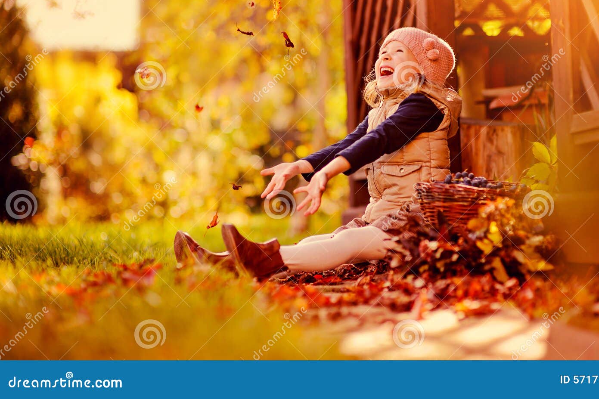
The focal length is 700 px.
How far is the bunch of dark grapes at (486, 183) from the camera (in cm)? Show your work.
Edges: (446, 176), (523, 186)
Physical size ≈ 34.6 cm
Size in the image = √((523 − 446)² + (186 − 176)²) = 78 px
Depth = focal length × physical size ÷ size in the image = 700 × 34.6 ÷ 78 = 310.5 cm
